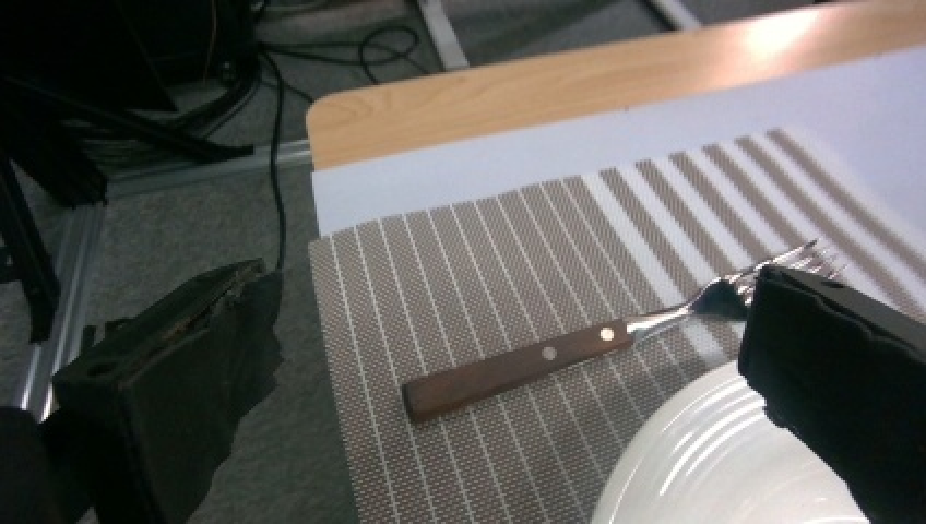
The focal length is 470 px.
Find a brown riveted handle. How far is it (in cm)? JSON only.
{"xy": [448, 389], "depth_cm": 18.8}
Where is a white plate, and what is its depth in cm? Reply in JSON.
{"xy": [713, 468], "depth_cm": 15.3}
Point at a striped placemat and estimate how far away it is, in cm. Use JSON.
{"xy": [455, 282], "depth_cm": 22.3}
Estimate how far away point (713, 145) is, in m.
0.28
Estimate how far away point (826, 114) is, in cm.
29.4
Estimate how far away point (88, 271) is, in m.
0.95
